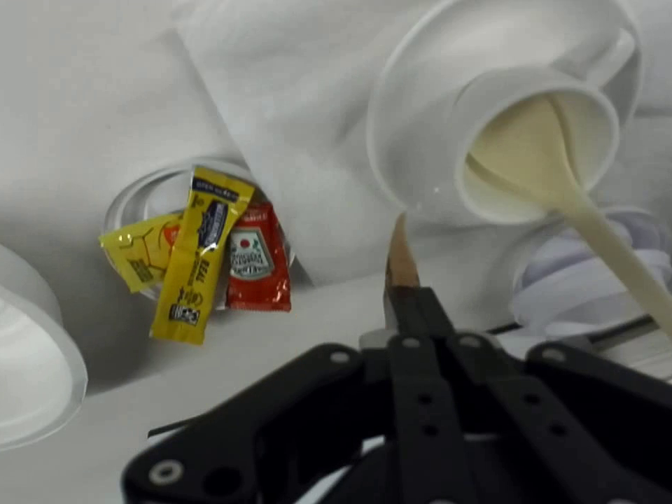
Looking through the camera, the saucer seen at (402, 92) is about 219 mm away.
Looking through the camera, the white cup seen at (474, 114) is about 192 mm away.
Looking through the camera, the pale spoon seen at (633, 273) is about 204 mm away.
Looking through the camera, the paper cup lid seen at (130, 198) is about 249 mm away.
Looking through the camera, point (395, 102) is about 222 mm away.
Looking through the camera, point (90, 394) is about 348 mm away.
